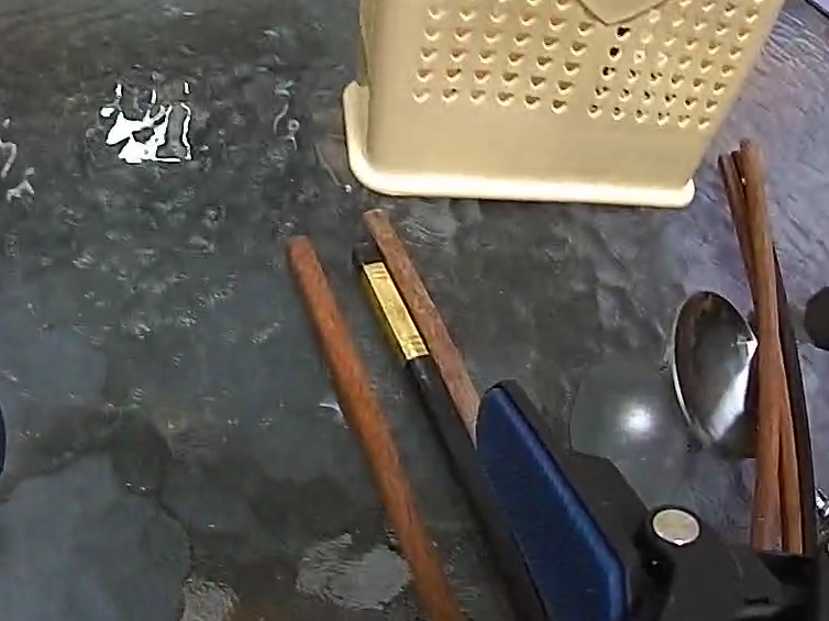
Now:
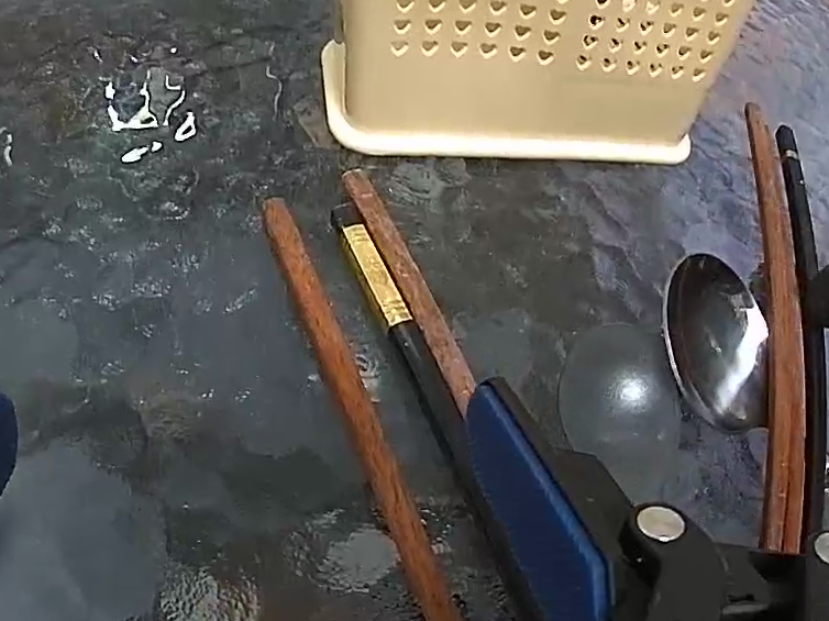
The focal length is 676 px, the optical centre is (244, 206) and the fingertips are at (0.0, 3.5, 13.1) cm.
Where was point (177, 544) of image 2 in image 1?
[202, 562]
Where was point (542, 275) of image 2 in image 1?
[549, 313]
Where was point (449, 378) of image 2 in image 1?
[461, 409]
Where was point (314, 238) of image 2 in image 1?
[335, 275]
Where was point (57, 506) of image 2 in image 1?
[84, 523]
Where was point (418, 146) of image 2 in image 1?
[435, 188]
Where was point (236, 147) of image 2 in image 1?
[261, 185]
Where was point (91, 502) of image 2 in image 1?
[118, 521]
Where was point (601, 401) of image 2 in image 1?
[607, 430]
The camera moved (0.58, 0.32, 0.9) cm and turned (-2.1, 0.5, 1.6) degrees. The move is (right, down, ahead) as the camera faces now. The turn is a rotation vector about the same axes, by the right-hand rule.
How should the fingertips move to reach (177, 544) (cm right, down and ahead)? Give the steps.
Match in image 1: (202, 562)
Lens distortion: too large to triangulate
Estimated depth: about 13.0 cm
Right of the camera: about -1.4 cm
Down from the camera: about 7.2 cm
From the fingertips = (right, down, depth) - fingertips = (-1.4, 7.2, 13.0) - (0.0, 3.5, 13.1) = (-1.4, 3.7, -0.1) cm
If I closed now, would that point be between the fingertips? no
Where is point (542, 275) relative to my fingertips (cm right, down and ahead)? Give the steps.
Match in image 1: (549, 313)
Lens distortion: too large to triangulate
Estimated depth: about 17.7 cm
Right of the camera: about 8.4 cm
Down from the camera: about 1.9 cm
From the fingertips = (right, down, depth) - fingertips = (8.4, 1.9, 17.7) - (0.0, 3.5, 13.1) = (8.4, -1.6, 4.6) cm
If I closed now, would that point be between the fingertips? no
